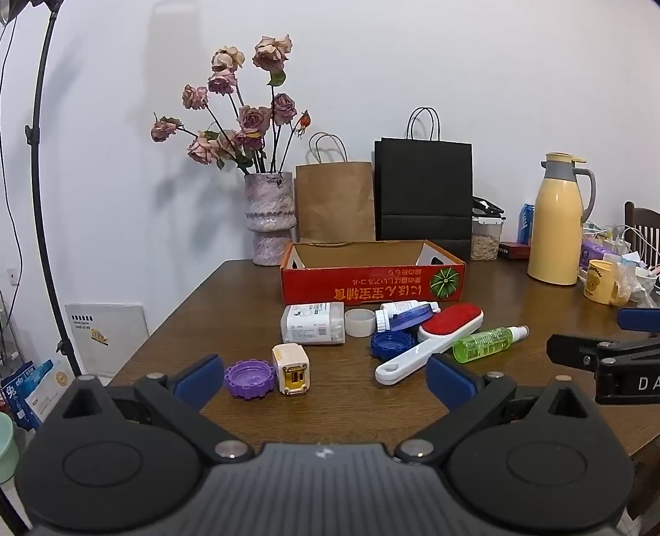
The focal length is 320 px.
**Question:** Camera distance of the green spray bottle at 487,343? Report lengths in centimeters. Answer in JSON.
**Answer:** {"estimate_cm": 35.4}

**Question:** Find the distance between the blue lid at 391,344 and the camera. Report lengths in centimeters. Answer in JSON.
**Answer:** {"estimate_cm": 39.3}

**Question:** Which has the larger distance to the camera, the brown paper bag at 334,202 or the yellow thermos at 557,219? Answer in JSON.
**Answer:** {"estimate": "brown paper bag"}

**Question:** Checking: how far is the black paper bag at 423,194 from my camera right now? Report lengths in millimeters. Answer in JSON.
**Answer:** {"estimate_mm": 772}

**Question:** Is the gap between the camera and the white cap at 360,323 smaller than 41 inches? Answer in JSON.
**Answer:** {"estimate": true}

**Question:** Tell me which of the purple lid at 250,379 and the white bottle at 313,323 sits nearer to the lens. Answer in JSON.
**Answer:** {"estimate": "purple lid"}

